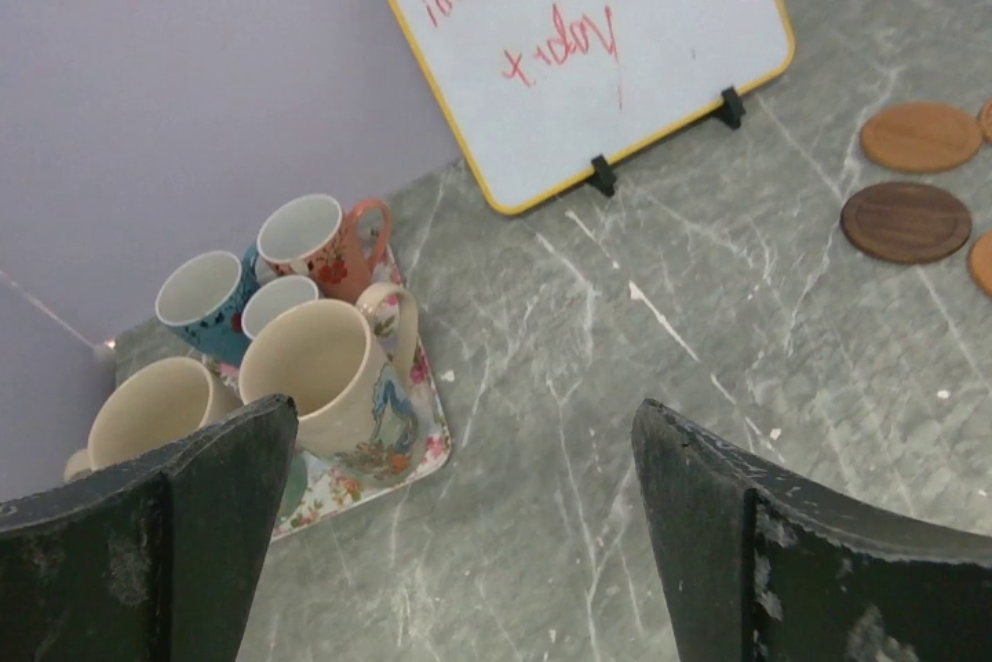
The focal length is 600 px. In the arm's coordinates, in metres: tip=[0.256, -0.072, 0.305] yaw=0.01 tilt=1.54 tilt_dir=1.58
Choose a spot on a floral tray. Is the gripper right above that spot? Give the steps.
Floral tray: at (334, 493)
Spot straight below the gripper: (595, 636)
Offset right in the image ≈ -0.198 m
Offset up in the image ≈ 0.113 m
Image right, in the arm's axes = (cos(yaw), sin(yaw)) = (cos(0.01), sin(0.01)) = (1.000, 0.010)
Image up, in the arm's axes = (-sin(yaw), cos(yaw)) = (-0.010, 1.000)
Move = offset right · image right + offset up · image up = -0.198 · (1.000, 0.010) + 0.113 · (-0.010, 1.000) = (-0.199, 0.111) m
Goal = tip + move = (0.256, -0.072) + (-0.199, 0.111) = (0.057, 0.039) m
Length of the move = √((-0.199)² + 0.111²) = 0.228 m
Lined up (within 0.02 m)? 0.228 ≥ 0.02, so no
